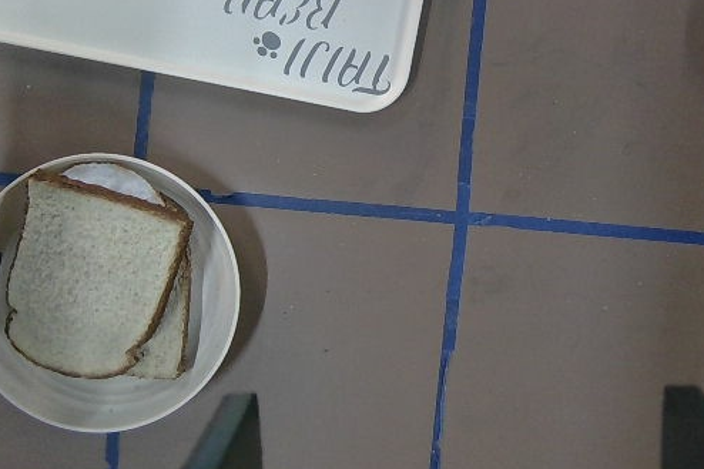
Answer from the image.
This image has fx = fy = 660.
Looking at this photo, what's the depth of the bread at [99, 257]? (in inches) Round it. Number only.
Answer: 18
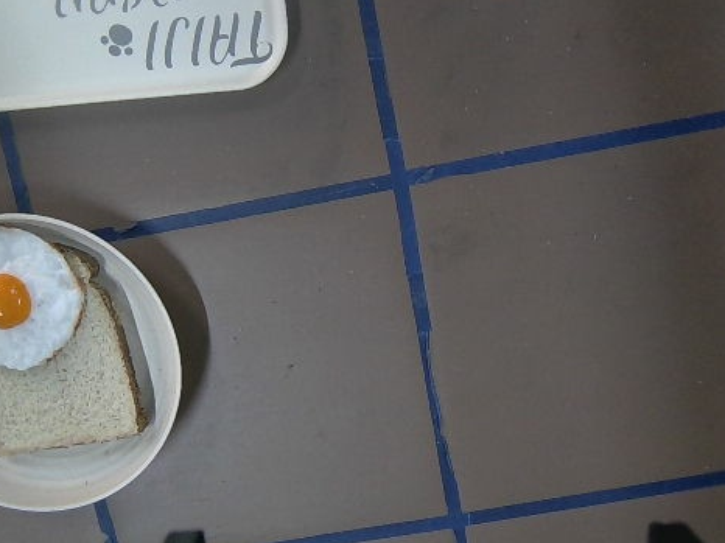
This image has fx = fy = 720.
Looking at this photo, what's the depth of the fried egg? (in inches) Round it. Number only.
Answer: 18
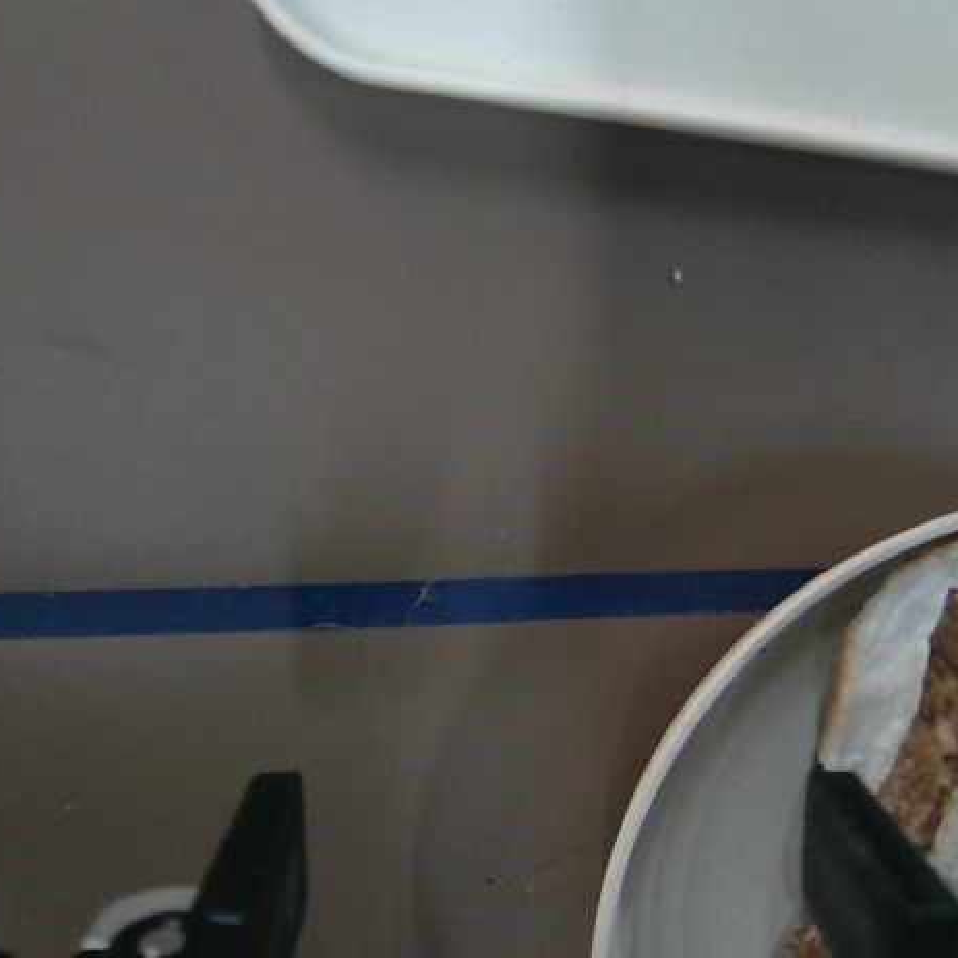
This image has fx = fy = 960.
Looking at this photo, what's the depth of the plate at [704, 859]? (in inches) Round it. Number only.
Answer: 8
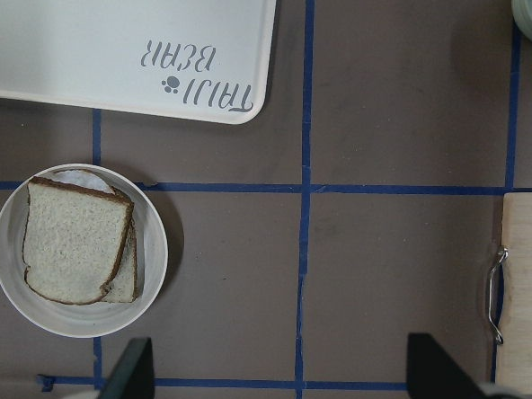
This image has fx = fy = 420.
Looking at this photo, what's the depth of the bread at [77, 225]? (in inches) Round it. Number only.
Answer: 18
